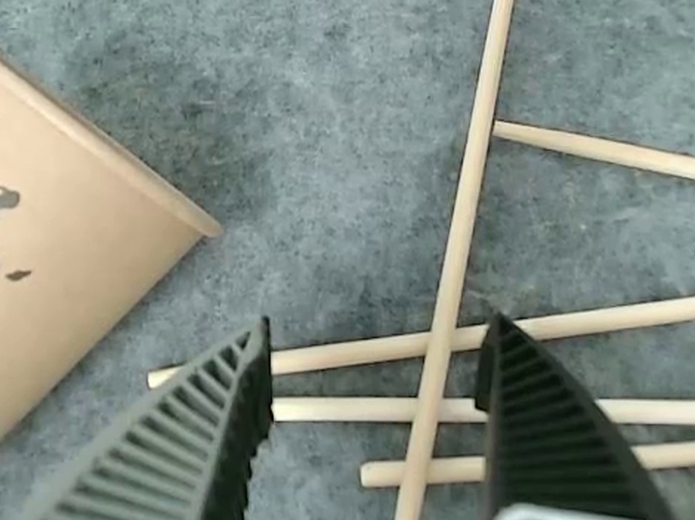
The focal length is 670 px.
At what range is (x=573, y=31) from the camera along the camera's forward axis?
19.4cm

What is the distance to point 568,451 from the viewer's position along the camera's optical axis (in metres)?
0.097

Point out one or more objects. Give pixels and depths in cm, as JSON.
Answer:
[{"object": "chopstick", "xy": [462, 253], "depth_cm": 17.6}]

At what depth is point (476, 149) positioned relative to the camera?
0.595ft

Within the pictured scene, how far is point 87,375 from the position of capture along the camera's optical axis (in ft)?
0.579

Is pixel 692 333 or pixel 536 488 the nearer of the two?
pixel 536 488

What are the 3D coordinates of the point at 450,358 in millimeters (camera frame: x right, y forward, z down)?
(27, 176, 26)

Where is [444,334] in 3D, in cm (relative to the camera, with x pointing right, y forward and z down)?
(2.5, 17.2, 1.9)

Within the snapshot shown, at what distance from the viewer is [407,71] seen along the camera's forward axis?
0.192m

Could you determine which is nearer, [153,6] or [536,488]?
[536,488]

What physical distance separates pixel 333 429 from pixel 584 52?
0.128 m

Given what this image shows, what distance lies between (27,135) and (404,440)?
0.112 meters

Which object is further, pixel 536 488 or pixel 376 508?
pixel 376 508

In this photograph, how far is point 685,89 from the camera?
189 mm

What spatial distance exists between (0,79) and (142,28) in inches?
3.57

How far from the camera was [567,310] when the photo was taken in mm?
177

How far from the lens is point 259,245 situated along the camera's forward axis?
183mm

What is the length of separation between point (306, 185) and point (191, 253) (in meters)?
0.037
